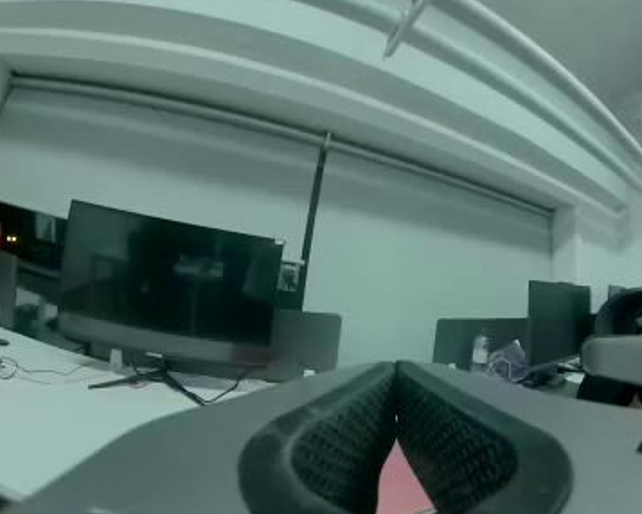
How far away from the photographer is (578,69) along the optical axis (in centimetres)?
138.1

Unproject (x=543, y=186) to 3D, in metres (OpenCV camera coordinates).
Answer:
(1.440, -0.457, 1.369)

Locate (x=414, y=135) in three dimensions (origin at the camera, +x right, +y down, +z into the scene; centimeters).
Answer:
(42.1, -57.5, 115.7)

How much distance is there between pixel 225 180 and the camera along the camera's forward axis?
1.211 meters

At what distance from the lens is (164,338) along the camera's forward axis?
74.0 cm

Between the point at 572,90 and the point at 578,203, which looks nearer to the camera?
the point at 572,90

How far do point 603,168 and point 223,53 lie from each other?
2790 millimetres

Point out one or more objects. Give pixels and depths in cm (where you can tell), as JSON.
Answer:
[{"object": "wide dark monitor", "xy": [171, 288], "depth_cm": 74.4}, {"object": "desk mat", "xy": [403, 489]}]

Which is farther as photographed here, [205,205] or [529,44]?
[205,205]

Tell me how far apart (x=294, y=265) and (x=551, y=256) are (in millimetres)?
1870

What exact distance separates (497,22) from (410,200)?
0.927 metres

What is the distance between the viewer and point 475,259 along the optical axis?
143.9 centimetres

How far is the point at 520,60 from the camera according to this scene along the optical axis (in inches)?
28.58

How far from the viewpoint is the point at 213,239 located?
0.766 meters

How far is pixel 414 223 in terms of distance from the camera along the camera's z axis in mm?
1372

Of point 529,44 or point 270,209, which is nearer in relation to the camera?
point 529,44

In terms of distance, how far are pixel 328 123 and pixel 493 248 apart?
123.1cm

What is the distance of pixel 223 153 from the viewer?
1.214 meters
